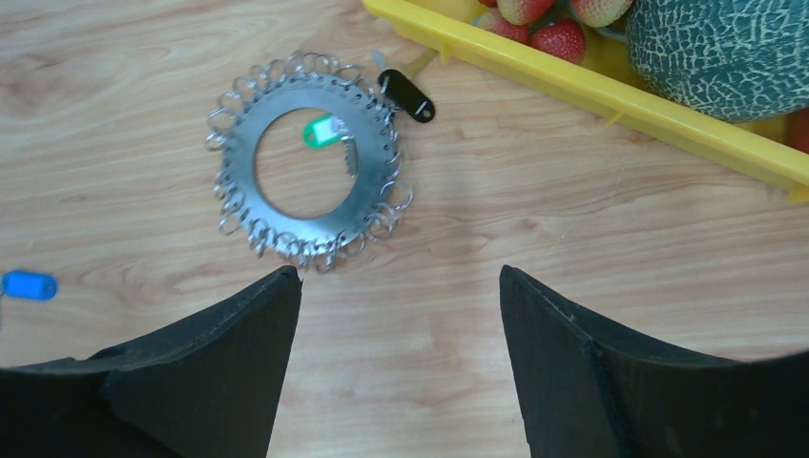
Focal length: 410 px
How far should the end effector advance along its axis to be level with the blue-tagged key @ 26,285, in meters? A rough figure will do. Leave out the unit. 0.10
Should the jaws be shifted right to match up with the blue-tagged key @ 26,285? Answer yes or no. no
